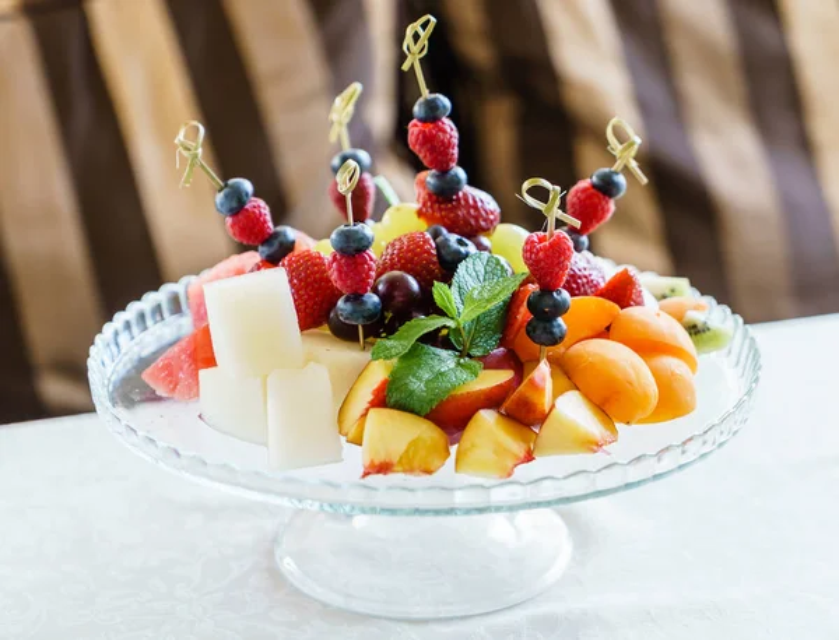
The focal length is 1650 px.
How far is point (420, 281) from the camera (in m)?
0.734
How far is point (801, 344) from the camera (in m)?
0.945
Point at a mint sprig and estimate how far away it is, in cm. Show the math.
Location: (464, 333)
Opposite edges: (393, 407), (504, 264)
Size in the image = √((504 − 393)² + (407 − 264)²) = 181 px
Actual size ≈ 7.6 cm
Distance = focal length × actual size ÷ size in the image = 1650 × 7.6 ÷ 181 = 69.3 cm
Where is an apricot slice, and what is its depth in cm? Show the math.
Location: (576, 324)
Opposite edges: (518, 355), (617, 305)
Size in the image = √((617 − 518)² + (355 − 305)²) = 111 px
Actual size ≈ 4.9 cm
Distance = focal length × actual size ÷ size in the image = 1650 × 4.9 ÷ 111 = 72.8 cm
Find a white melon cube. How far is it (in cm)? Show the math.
Location: (253, 323)
Opposite edges: (239, 275), (270, 372)
Size in the image = √((270 − 239)² + (372 − 275)²) = 102 px
Actual size ≈ 4.3 cm
Distance = focal length × actual size ÷ size in the image = 1650 × 4.3 ÷ 102 = 69.6 cm
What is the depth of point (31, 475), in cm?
82.3
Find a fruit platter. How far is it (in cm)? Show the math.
Location: (424, 373)
Opposite edges: (88, 368), (754, 373)
Size in the image = √((754 − 88)² + (373 − 368)²) = 666 px
Actual size ≈ 28.5 cm
Distance = focal length × actual size ÷ size in the image = 1650 × 28.5 ÷ 666 = 70.6 cm
